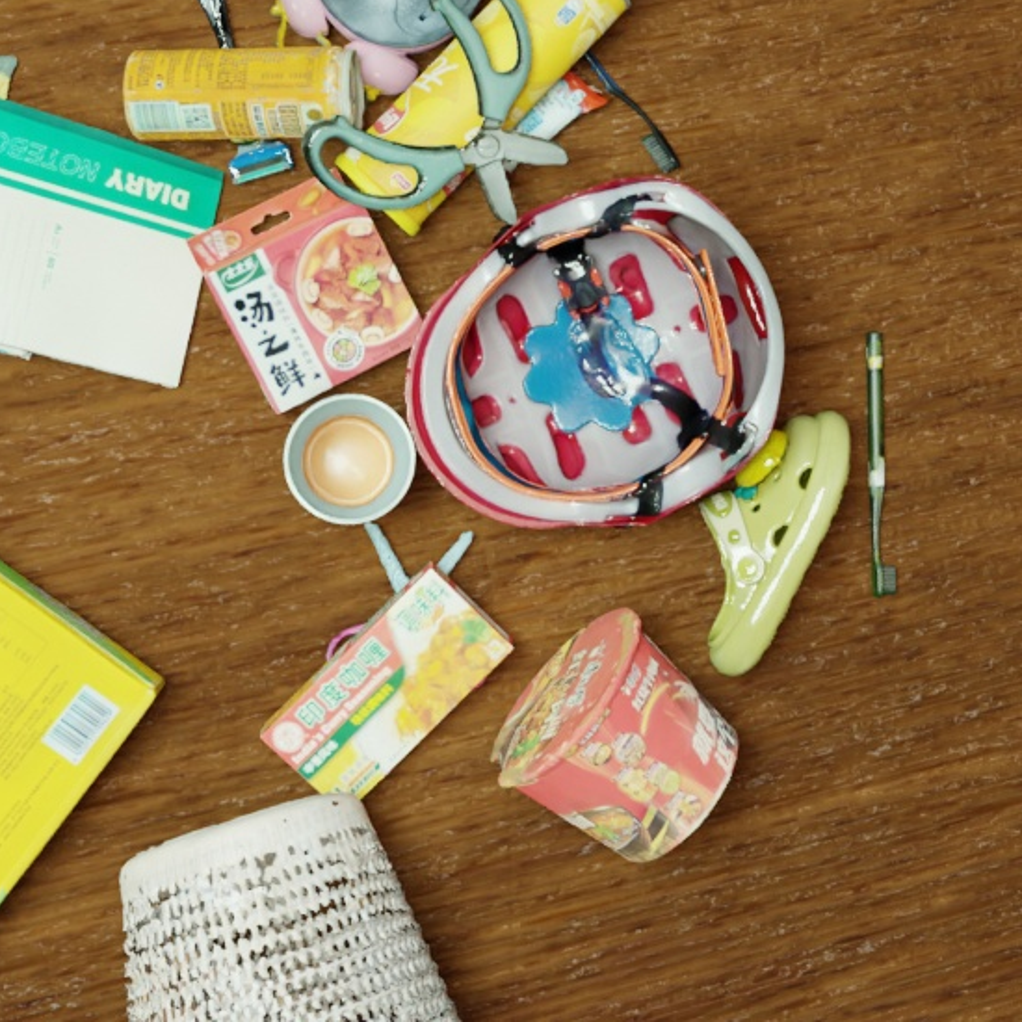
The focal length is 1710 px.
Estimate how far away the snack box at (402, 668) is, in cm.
110.7
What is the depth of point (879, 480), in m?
1.185
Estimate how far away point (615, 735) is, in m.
1.040
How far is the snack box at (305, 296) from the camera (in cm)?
111.6
